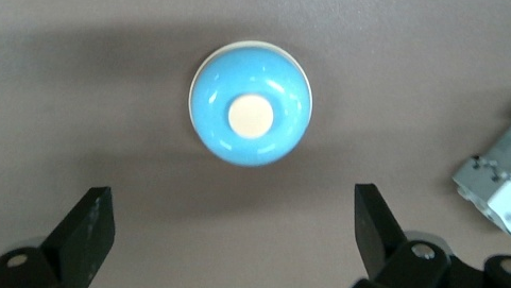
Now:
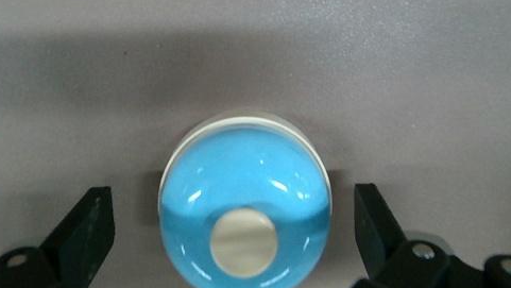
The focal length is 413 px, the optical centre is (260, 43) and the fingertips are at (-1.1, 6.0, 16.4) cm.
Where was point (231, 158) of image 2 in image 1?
[241, 64]
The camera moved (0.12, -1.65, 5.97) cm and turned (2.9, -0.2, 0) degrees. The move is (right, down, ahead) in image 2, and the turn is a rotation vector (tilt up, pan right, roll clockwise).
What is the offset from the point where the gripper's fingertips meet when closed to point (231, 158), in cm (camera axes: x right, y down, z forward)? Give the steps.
Same point in image 1: (241, 64)
Lens distortion: small
Corrected for the turn = (241, 64) rotated by (-2.9, 0.2, 0) degrees = (242, 85)
Disparity in y = 85 - 158 = -73 px
Pixels from centre = 85 - 43 = 42 px
Depth = (focal length * move down - pixels from centre * move ahead) / disparity = (413 * (-1.65) - 42 * 5.97) / (-73) = (-681.45 - 250.74) / (-73) = -932.19 / (-73) = 12.8 cm
Right of the camera = (x - centre x) * depth / focal length = (231 - 260) * 12.8 / 413 = -0.9 cm
Down from the camera = (y - centre y) * depth / focal length = (158 - 43) * 12.8 / 413 = 3.6 cm
Offset = (right, down, depth) - fingertips = (-0.9, 3.6, 12.8) - (-1.1, 6.0, 16.4) = (0.2, -2.4, -3.6) cm
Would closing now pinch that exact spot? no
